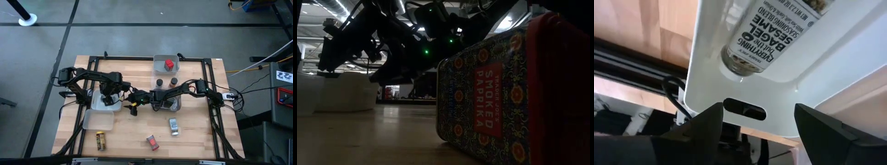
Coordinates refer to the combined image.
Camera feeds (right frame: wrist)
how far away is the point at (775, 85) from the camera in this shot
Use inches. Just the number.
8.7
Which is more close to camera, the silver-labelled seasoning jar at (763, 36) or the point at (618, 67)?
silver-labelled seasoning jar at (763, 36)
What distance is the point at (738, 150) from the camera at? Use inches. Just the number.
7.3
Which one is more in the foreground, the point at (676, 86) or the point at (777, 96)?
point at (777, 96)
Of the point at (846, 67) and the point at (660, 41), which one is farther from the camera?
point at (660, 41)
